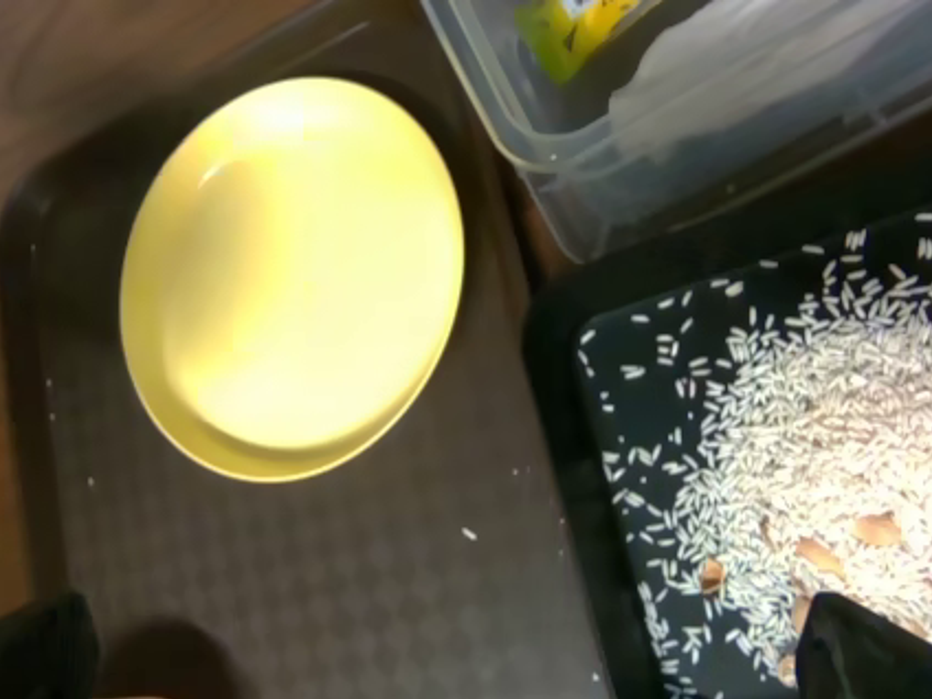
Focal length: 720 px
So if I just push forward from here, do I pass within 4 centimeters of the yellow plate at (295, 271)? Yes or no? no
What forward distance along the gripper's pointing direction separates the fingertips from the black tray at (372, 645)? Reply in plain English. For the fingertips to be even with the black tray at (372, 645), the arm must advance 16.2 centimeters.
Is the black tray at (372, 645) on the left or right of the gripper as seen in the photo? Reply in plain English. In this image, the black tray at (372, 645) sits on the gripper's left.
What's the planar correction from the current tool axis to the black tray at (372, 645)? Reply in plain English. To line the gripper up with the black tray at (372, 645) in its own frame, it should move 2.9 centimeters to the left and 15.5 centimeters down.
